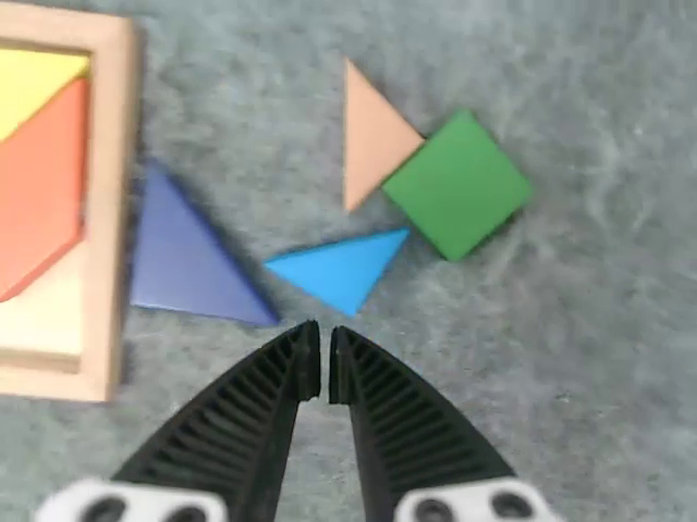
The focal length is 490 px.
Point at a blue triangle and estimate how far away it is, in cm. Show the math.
Position in the image: (339, 271)
Edge pixels: (335, 242), (352, 316)
Apparent size = sqrt((352 - 335)^2 + (316 - 242)^2) = 76 px
Real size ≈ 2.5 cm
Distance = focal length * real size / apparent size = 490 * 2.5 / 76 = 16.1 cm
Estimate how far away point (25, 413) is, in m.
0.17
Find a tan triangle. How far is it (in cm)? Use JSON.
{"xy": [373, 135], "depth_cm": 15.8}
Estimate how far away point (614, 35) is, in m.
0.16
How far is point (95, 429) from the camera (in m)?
0.17
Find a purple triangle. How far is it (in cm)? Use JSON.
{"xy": [181, 257], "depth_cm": 15.8}
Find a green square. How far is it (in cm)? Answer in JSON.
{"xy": [457, 184], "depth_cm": 15.7}
